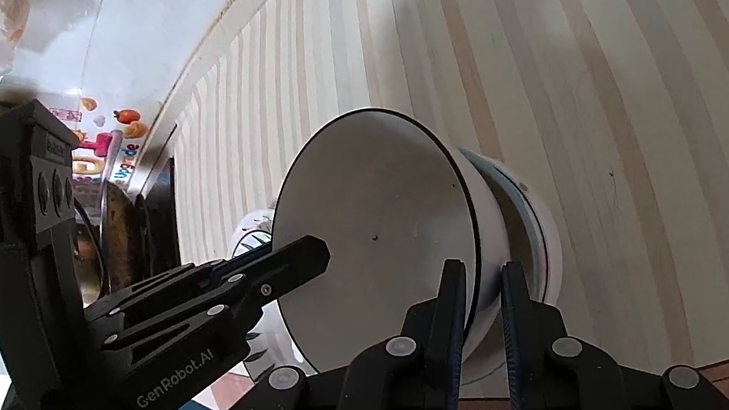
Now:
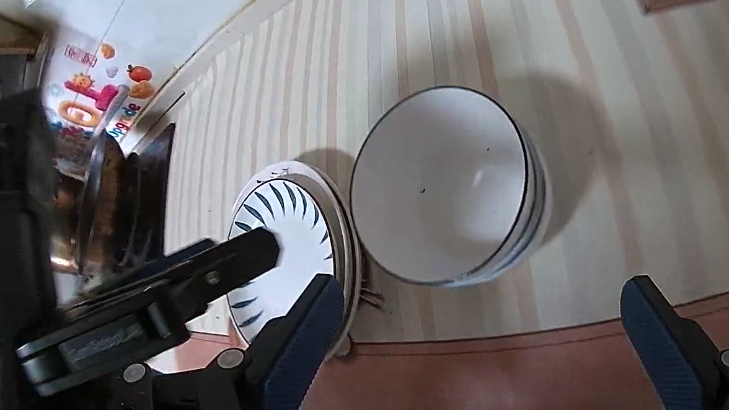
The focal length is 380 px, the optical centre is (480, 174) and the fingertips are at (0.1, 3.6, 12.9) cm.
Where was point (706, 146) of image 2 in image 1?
out of view
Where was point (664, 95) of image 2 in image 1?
[701, 81]
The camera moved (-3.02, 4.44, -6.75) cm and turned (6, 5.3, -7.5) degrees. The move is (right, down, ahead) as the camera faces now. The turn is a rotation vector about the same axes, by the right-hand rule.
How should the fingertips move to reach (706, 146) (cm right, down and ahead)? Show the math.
In image 1: out of view, so can't triangulate
Depth by eye ≈ 24.1 cm
Right of the camera ≈ 16.4 cm
Down from the camera ≈ -2.0 cm
Offset = (right, down, depth) − fingertips = (16.4, -2.0, 24.1) − (0.1, 3.6, 12.9) = (16.3, -5.6, 11.2) cm
Would the fingertips close on that exact spot? no
